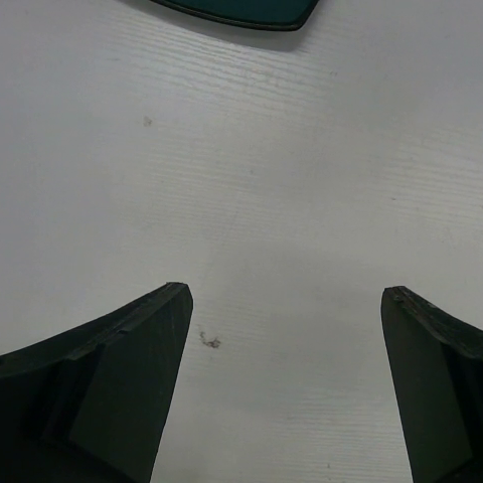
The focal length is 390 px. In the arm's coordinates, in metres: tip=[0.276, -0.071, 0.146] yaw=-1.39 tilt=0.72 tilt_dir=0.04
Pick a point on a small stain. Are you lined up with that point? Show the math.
Small stain: at (212, 342)
Spot straight below the gripper: (268, 239)
Error right in the image ≈ -0.042 m
Error up in the image ≈ -0.078 m
Image right, in the arm's axes = (cos(yaw), sin(yaw)) = (cos(-1.39), sin(-1.39)) = (0.180, -0.984)
Image up, in the arm's axes = (-sin(yaw), cos(yaw)) = (0.984, 0.180)
Move = error right × image right + error up × image up = -0.042 × (0.180, -0.984) + (-0.078) × (0.984, 0.180) = (-0.084, 0.027) m
Target = tip + move = (0.276, -0.071) + (-0.084, 0.027) = (0.192, -0.044) m
Distance to move = √((-0.084)² + 0.027²) = 0.088 m
Lined up (within 0.02 m)? 0.088 ≥ 0.02, so no
